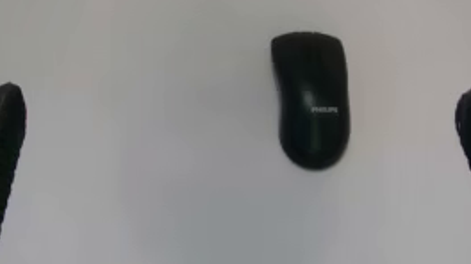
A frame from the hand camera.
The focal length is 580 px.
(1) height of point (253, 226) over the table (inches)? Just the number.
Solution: 0.0
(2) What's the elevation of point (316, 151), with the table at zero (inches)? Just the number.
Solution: 0.7
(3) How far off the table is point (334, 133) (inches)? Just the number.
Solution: 1.1
